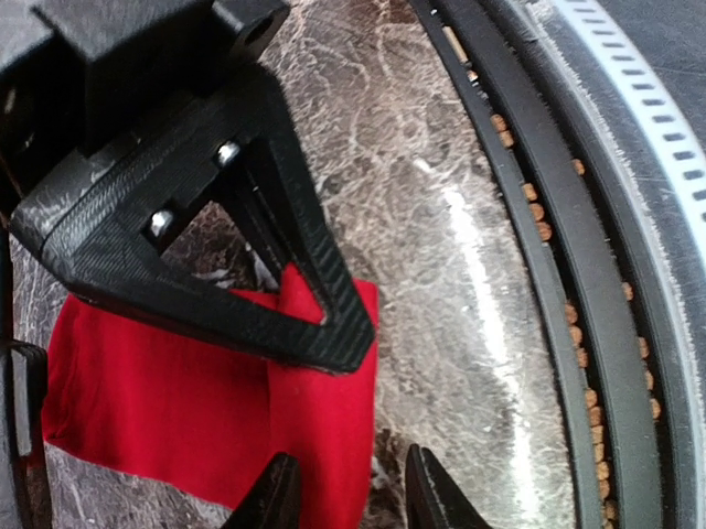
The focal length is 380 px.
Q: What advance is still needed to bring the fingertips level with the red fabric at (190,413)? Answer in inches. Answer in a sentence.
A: The forward offset of the red fabric at (190,413) from the gripper's fingertips along the tool axis is 1.2 in.
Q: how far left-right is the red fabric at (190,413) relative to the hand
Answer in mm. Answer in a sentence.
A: Centering the tool tip on the red fabric at (190,413) calls for a sideways translation of 58 mm to the left.
